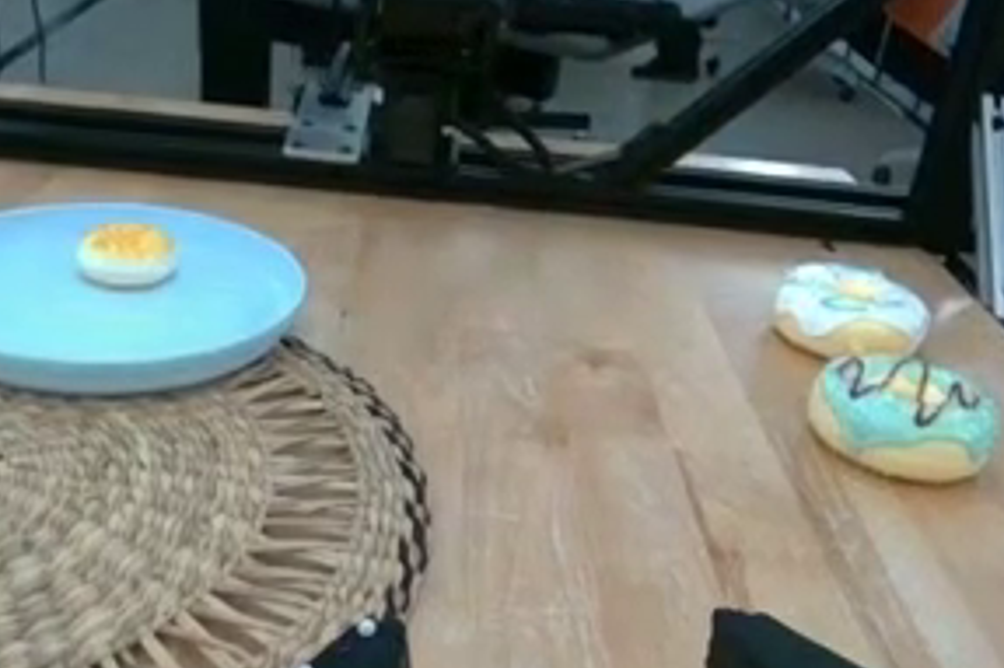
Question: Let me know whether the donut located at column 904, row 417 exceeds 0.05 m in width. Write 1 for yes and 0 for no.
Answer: 1

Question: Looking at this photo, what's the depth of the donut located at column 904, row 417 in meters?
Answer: Roughly 0.49 m.

